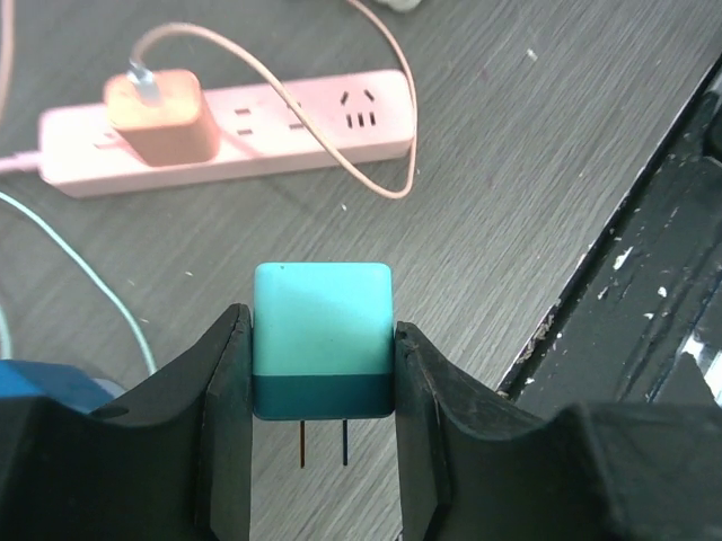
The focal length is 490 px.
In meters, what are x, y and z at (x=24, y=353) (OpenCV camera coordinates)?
(-0.182, 0.045, 0.253)

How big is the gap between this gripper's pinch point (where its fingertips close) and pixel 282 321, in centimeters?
1.9

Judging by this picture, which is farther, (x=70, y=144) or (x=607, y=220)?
(x=607, y=220)

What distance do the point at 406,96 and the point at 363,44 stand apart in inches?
2.52

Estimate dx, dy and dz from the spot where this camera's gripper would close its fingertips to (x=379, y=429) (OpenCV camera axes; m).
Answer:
(0.019, 0.065, 0.108)

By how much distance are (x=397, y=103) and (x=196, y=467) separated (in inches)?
9.21

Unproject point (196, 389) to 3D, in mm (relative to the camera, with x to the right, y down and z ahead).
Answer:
(-30, 22, 87)

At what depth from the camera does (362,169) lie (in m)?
0.289

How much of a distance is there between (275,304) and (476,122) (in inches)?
8.47

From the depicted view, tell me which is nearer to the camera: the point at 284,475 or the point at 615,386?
the point at 284,475

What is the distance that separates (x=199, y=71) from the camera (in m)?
0.297

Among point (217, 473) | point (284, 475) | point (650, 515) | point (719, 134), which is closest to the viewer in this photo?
point (650, 515)

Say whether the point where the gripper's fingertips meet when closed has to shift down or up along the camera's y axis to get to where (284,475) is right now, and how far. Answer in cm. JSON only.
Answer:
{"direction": "down", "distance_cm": 8.7}

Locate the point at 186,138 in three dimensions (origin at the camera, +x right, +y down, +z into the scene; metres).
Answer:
(-0.082, -0.062, 0.226)

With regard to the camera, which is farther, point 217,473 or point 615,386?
point 615,386

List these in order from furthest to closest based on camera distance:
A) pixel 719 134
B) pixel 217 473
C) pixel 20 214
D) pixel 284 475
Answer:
pixel 719 134 > pixel 20 214 > pixel 284 475 > pixel 217 473

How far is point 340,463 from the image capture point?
0.252 m

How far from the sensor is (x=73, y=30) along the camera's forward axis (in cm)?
29.8

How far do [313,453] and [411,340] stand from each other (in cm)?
15.3

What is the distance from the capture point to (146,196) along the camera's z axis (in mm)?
277

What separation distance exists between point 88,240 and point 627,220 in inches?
12.38

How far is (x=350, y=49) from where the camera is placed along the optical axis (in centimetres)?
30.7

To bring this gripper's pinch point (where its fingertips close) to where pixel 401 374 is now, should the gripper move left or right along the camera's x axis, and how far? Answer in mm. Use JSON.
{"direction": "right", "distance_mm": 19}

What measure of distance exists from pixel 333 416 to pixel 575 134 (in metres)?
0.251

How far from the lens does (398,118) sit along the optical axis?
268 millimetres

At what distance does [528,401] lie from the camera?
0.870 ft

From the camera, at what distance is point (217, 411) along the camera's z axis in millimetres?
88
